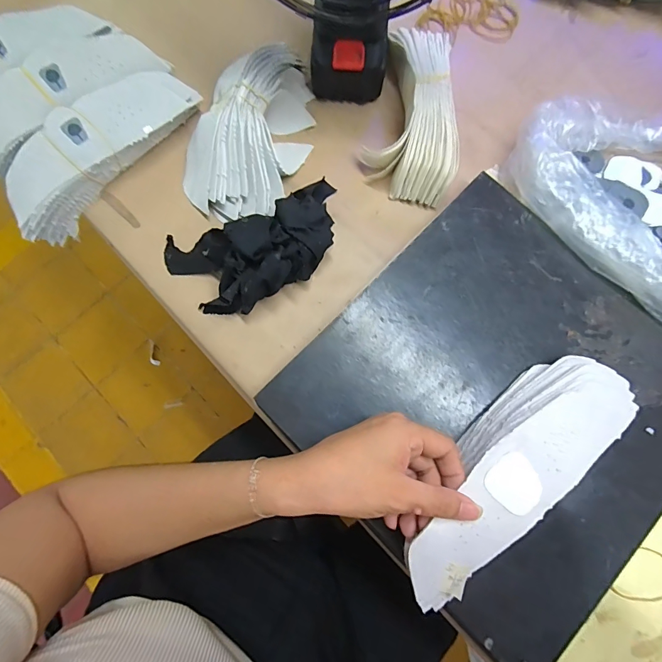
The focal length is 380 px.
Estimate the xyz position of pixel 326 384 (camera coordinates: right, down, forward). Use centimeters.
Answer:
(-0.4, 4.6, 32.4)

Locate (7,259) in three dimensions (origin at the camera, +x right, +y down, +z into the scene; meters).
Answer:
(-0.989, -0.220, 1.159)

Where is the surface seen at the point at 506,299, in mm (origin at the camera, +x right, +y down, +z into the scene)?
(158, -29, 341)

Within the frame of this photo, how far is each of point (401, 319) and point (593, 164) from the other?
264 mm

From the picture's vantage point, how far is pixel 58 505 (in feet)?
0.905

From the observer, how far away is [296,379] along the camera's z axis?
32.4 cm

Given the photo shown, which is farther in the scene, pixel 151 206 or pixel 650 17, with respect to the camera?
pixel 650 17

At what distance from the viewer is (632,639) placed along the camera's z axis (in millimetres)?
303

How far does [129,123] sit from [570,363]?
0.442 m

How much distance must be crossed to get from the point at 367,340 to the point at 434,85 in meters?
0.250

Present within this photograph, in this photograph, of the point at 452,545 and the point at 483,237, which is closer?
the point at 452,545

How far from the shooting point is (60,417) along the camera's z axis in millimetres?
1081

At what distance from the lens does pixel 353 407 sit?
320mm

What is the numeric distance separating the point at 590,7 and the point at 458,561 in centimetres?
61.1

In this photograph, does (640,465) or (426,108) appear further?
(426,108)

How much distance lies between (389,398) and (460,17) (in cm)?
44.7

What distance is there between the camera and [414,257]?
35.0 cm

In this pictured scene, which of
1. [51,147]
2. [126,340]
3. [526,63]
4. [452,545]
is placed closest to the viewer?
[452,545]

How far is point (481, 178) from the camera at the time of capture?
36.6 cm

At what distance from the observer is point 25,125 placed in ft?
1.137

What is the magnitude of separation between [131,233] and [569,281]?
1.375 feet

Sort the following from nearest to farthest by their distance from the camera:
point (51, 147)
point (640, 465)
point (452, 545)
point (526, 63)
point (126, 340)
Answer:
1. point (452, 545)
2. point (640, 465)
3. point (51, 147)
4. point (526, 63)
5. point (126, 340)

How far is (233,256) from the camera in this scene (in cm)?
34.1
